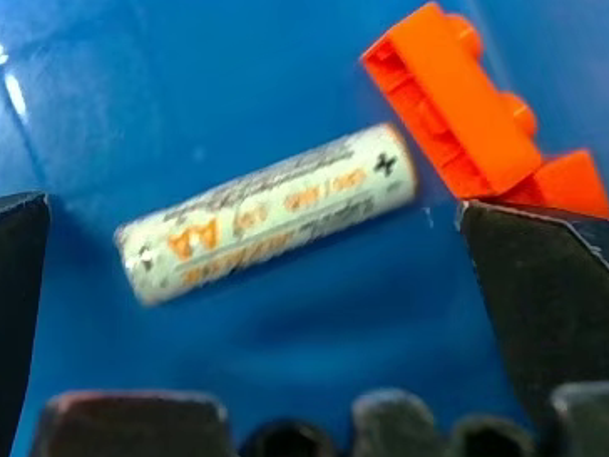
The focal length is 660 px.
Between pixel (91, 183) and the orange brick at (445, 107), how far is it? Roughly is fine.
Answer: 6 cm
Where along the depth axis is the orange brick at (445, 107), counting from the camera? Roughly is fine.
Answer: 10 cm
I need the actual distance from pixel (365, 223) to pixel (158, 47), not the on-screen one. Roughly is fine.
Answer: 5 cm
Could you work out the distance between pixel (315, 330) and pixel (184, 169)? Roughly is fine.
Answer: 3 cm
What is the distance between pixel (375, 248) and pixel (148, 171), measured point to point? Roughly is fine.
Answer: 4 cm
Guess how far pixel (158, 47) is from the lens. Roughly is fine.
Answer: 11 cm
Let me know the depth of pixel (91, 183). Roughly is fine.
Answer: 11 cm
